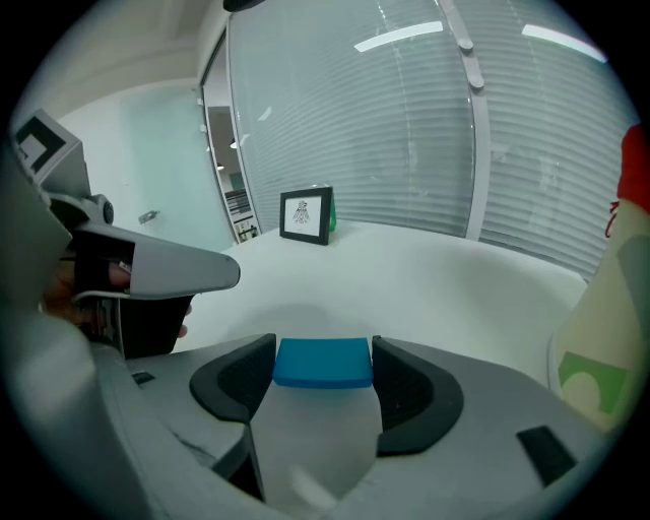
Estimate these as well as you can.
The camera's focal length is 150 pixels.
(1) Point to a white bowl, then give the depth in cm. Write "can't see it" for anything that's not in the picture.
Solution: can't see it
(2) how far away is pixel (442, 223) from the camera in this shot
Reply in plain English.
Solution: It's 31 cm away.
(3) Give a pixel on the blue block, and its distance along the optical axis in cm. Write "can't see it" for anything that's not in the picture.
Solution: (322, 364), 8 cm
